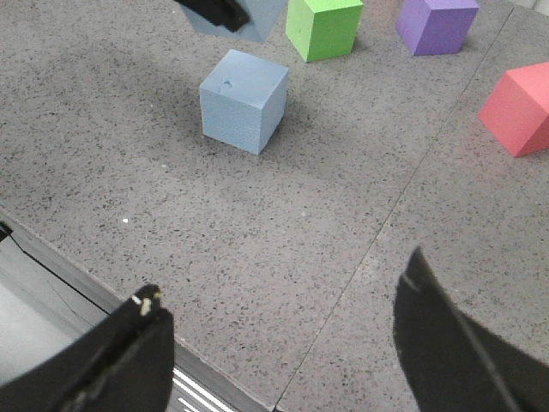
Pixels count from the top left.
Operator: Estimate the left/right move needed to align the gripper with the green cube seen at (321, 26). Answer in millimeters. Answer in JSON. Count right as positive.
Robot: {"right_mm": 47}
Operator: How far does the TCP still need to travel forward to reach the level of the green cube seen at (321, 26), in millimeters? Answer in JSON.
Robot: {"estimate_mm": 393}
